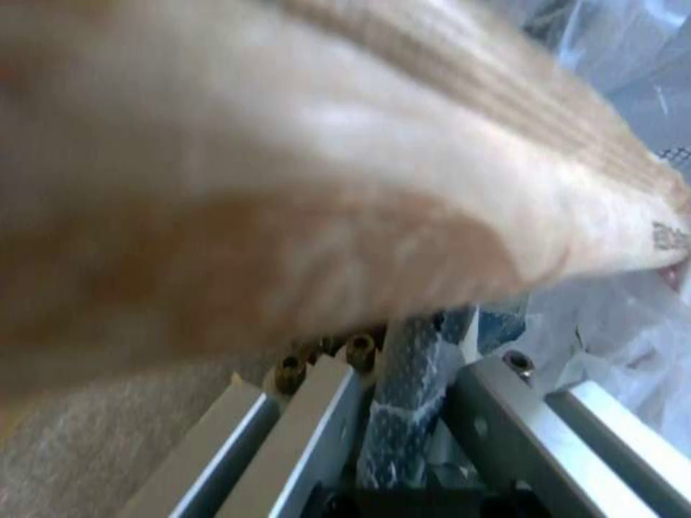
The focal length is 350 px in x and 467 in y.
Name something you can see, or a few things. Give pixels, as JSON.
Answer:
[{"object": "blurred stick", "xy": [324, 179]}, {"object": "mesh wall", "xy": [409, 388]}]

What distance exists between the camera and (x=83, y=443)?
10.24 inches

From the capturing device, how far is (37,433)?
0.253 m

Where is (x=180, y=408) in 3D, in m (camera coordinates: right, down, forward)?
(-0.136, 0.090, 0.286)

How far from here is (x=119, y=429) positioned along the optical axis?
0.269 meters

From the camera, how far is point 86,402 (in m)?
0.269

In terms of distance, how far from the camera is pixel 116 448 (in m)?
0.266

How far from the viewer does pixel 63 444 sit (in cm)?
25.6

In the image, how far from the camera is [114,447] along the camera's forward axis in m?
0.265

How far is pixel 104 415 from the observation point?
0.882 ft
